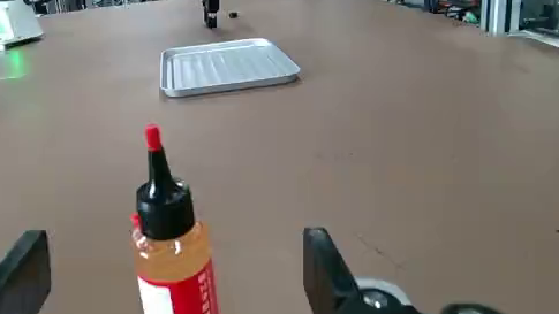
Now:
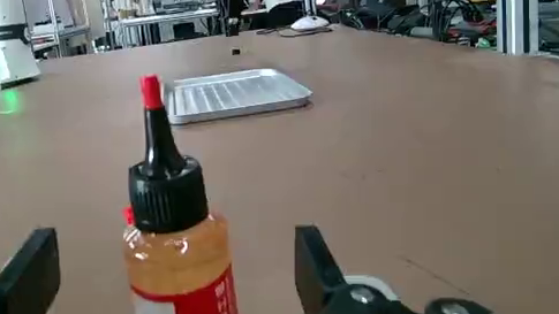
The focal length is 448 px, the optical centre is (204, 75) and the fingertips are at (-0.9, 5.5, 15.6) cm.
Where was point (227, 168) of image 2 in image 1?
[217, 144]
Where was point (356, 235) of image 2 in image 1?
[325, 215]
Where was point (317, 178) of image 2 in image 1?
[297, 159]
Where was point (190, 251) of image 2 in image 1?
[181, 251]
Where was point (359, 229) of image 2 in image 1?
[327, 210]
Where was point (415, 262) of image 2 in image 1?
[367, 241]
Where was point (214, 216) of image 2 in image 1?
[200, 223]
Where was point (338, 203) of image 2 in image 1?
[313, 184]
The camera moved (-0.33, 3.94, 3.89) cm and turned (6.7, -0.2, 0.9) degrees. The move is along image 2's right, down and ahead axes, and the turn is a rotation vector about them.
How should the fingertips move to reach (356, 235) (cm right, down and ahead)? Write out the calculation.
Same point in image 1: (325, 215)
Lens distortion: small
Without the rotation = (325, 215) rotated by (-6.7, 0.2, -0.9) degrees = (335, 273)
Parallax in y = 273 − 235 = 38 px
Pixels from centre = 273 − 75 = 198 px
Depth = (focal length × move down − pixels from centre × move ahead) ÷ parallax = (448 × 3.94 − 198 × 3.89) ÷ 38 = (1765.12 − 770.22) ÷ 38 = 994.9 ÷ 38 = 26.2 cm
Right of the camera = (x − centre x) × depth ÷ focal length = (356 − 204) × 26.2 ÷ 448 = 8.9 cm
Down from the camera = (y − centre y) × depth ÷ focal length = (235 − 75) × 26.2 ÷ 448 = 9.4 cm
From the fingertips = (right, down, depth) − fingertips = (8.9, 9.4, 26.2) − (-0.9, 5.5, 15.6) = (9.8, 3.9, 10.6) cm
Between the fingers? no
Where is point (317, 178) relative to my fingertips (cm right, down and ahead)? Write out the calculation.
Same point in image 1: (297, 159)
Lens distortion: small
Without the rotation = (297, 159) rotated by (-6.7, 0.2, -0.9) degrees = (303, 213)
Parallax in y = 213 − 178 = 35 px
Pixels from centre = 213 − 75 = 138 px
Depth = (focal length × move down − pixels from centre × move ahead) ÷ parallax = (448 × 3.94 − 138 × 3.89) ÷ 35 = (1765.12 − 536.82) ÷ 35 = 1228.3 ÷ 35 = 35.1 cm
Right of the camera = (x − centre x) × depth ÷ focal length = (317 − 204) × 35.1 ÷ 448 = 8.9 cm
Down from the camera = (y − centre y) × depth ÷ focal length = (178 − 75) × 35.1 ÷ 448 = 8.1 cm
From the fingertips = (right, down, depth) − fingertips = (8.9, 8.1, 35.1) − (-0.9, 5.5, 15.6) = (9.8, 2.6, 19.5) cm
Between the fingers? no
